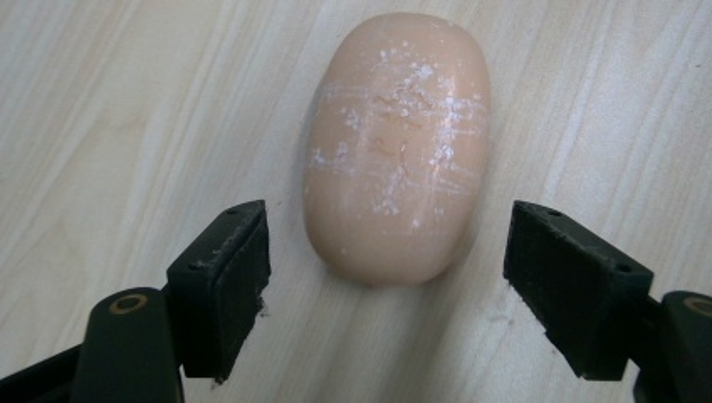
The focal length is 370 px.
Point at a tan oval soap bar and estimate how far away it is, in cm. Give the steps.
Pixel: (398, 141)
Endpoints: (311, 136), (484, 163)
Apparent size = √((484 − 311)² + (163 − 136)²) = 175 px
Actual size ≈ 5.5 cm
Depth = focal length × actual size ÷ apparent size = 370 × 5.5 ÷ 175 = 11.6 cm
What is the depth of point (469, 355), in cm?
12.9
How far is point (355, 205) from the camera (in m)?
0.109
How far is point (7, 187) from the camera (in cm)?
15.0
